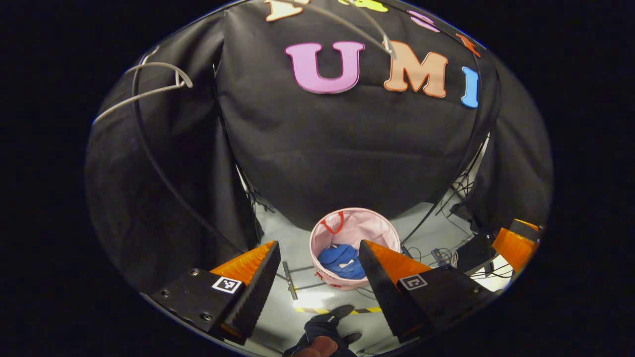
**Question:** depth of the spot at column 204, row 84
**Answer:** 0.380 meters

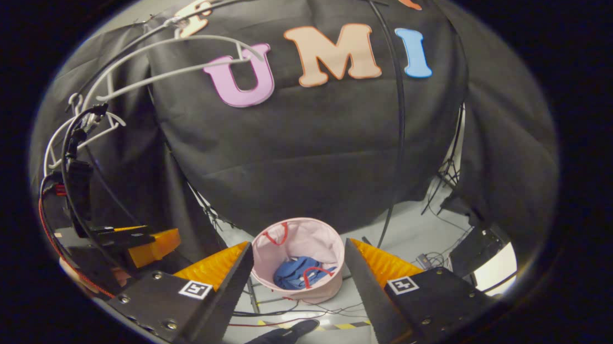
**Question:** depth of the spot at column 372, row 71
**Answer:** 0.580 meters

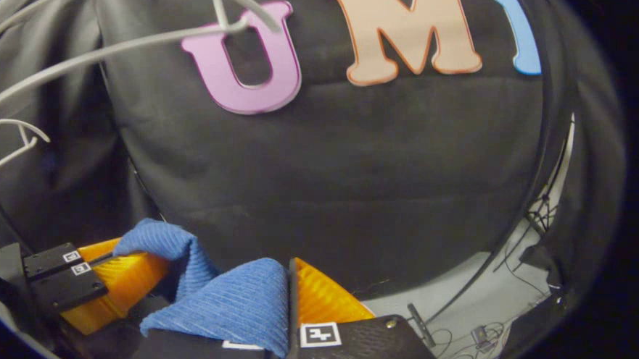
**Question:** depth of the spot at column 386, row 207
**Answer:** 0.632 meters

